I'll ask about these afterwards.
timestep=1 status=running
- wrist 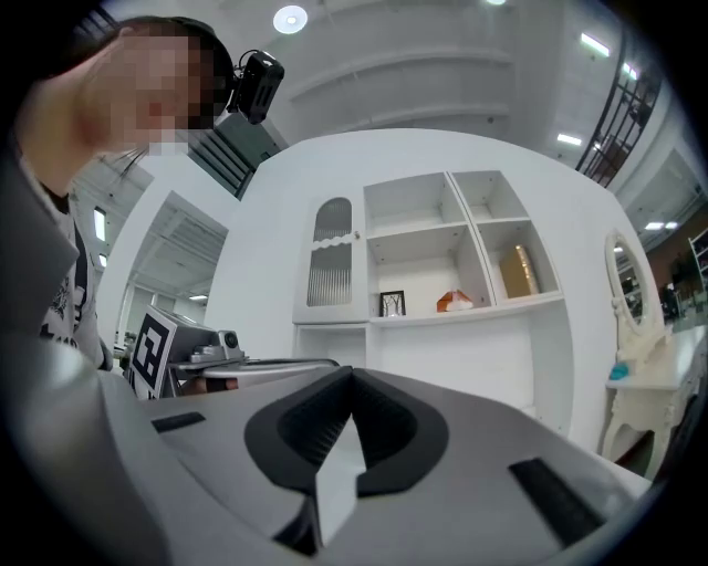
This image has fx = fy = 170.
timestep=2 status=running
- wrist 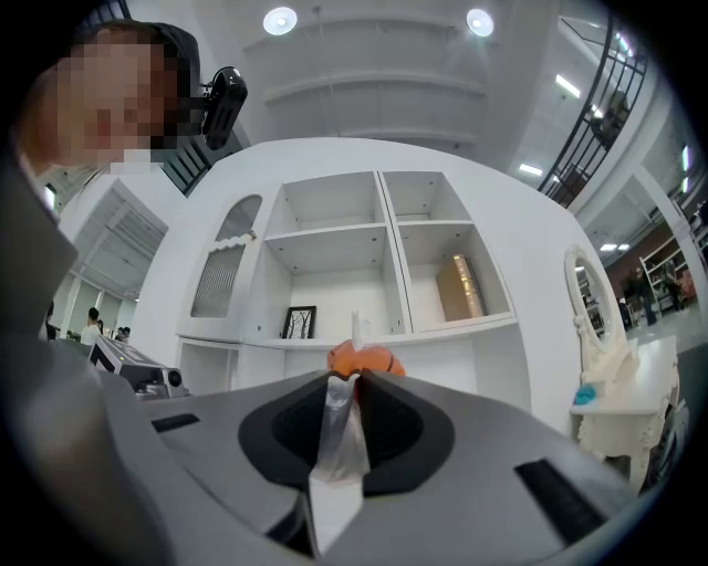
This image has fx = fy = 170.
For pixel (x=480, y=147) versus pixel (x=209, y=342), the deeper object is pixel (x=480, y=147).
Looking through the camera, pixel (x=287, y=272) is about 61.8cm away.
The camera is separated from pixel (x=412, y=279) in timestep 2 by 63.1cm.
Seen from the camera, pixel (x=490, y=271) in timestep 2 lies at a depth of 39.3cm.
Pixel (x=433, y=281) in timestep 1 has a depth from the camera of 70.1cm.
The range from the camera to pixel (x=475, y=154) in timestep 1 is 83.0cm.
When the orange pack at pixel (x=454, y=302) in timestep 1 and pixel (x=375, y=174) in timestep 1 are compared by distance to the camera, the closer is the orange pack at pixel (x=454, y=302) in timestep 1.
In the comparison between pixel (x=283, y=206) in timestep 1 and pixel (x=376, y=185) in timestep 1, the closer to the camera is pixel (x=376, y=185) in timestep 1.
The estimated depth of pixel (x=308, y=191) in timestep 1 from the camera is 122.8cm.
